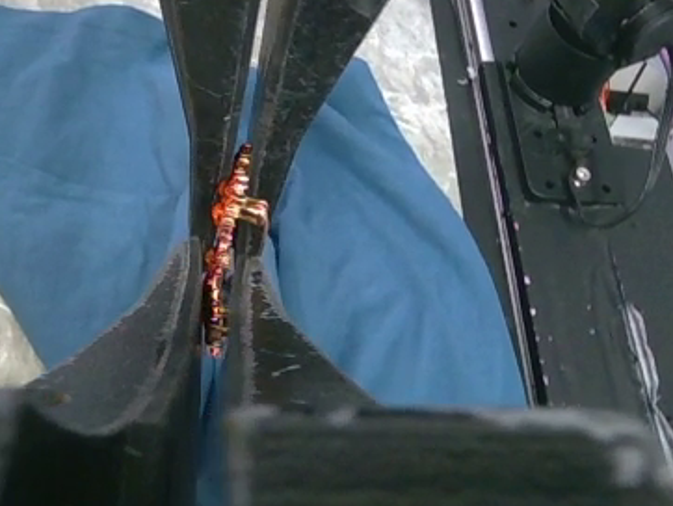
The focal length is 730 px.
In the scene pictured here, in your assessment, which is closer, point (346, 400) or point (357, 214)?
point (346, 400)

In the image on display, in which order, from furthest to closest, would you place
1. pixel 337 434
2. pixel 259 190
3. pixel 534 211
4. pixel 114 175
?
1. pixel 534 211
2. pixel 114 175
3. pixel 259 190
4. pixel 337 434

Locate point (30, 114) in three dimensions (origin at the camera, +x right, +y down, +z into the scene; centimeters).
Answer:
(-19.0, -8.6, 42.9)

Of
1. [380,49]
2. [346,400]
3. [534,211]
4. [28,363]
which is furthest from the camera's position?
[380,49]

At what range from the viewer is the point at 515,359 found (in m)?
0.438

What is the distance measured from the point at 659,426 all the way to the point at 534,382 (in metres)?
0.070

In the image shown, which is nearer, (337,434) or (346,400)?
(337,434)

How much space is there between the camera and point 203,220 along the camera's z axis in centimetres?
15.5

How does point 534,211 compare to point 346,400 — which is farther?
point 534,211

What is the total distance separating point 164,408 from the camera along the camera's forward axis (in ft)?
0.279

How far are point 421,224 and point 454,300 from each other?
0.165ft

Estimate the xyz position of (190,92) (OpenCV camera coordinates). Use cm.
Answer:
(-2.8, -3.0, 13.4)

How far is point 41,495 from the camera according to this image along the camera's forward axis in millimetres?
47

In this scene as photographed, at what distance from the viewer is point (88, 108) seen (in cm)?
44.0

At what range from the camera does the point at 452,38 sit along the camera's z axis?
54.9 centimetres

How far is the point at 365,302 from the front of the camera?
0.427m

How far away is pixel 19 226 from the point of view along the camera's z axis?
1.287 ft

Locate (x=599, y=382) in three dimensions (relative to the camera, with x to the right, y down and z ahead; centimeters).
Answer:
(15.0, 7.3, 44.5)

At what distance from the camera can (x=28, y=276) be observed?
1.257 ft

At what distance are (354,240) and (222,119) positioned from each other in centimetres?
30.6

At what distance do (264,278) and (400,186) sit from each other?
335mm

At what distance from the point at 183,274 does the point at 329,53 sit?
48mm

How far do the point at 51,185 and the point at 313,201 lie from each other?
15.6 cm
